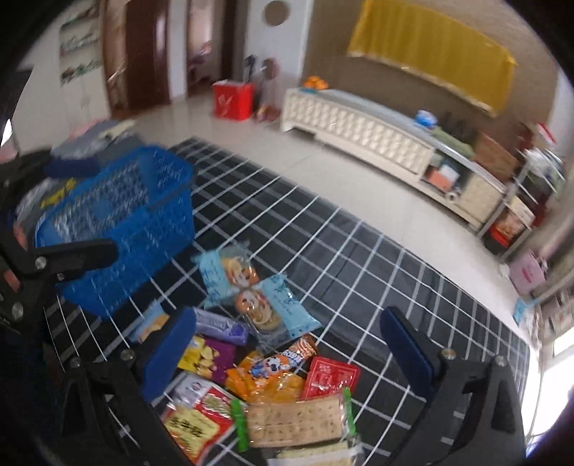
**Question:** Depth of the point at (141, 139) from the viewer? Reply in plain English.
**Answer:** 26.1 inches, roughly.

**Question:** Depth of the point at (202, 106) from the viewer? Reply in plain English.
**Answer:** 82.0 inches, roughly.

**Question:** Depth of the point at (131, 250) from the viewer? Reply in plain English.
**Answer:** 8.3 inches, roughly.

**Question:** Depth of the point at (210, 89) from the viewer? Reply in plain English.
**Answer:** 106.6 inches, roughly.

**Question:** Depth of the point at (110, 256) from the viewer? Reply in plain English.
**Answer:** 3.3 inches, roughly.

